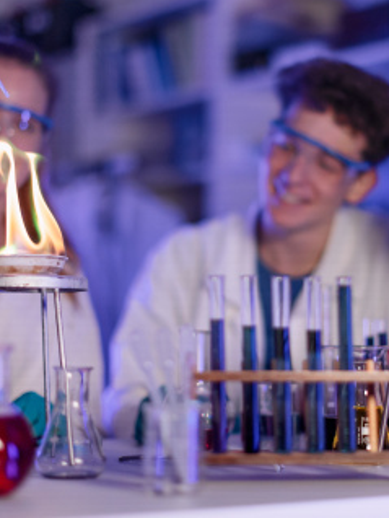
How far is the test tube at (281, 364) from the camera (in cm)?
121.7
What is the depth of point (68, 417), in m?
1.23
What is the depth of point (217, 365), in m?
1.24
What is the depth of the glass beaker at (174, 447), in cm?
106.0
